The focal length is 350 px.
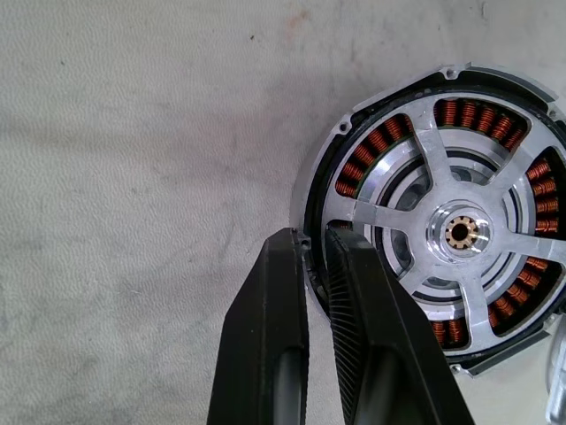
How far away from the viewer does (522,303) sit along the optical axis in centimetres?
11.2

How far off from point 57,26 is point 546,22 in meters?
0.23

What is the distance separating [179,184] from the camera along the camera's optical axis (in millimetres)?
124

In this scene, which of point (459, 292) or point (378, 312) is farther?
point (459, 292)

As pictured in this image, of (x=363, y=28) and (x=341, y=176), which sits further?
(x=363, y=28)

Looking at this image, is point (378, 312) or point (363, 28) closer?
point (378, 312)

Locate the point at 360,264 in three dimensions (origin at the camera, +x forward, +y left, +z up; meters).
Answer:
(0.073, -0.017, -0.011)

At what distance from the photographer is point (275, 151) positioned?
13.4 cm

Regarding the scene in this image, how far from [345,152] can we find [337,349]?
57mm

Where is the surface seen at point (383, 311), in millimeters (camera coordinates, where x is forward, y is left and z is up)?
(63, -19, -18)

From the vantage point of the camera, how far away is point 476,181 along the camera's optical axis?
10.9cm

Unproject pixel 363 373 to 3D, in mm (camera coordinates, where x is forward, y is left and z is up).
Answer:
(60, -15, -28)

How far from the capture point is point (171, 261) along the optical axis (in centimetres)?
12.5

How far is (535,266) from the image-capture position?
0.11 meters

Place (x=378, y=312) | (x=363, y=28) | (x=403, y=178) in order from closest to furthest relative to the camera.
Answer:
(x=378, y=312)
(x=403, y=178)
(x=363, y=28)

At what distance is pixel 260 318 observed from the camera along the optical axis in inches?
2.45

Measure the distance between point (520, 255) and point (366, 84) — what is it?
0.282 ft

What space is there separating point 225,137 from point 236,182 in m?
0.02

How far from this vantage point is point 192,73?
0.12 m

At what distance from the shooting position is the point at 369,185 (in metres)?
0.11

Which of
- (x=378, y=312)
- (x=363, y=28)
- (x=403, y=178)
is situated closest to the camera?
(x=378, y=312)

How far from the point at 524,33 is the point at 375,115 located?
5.37 inches
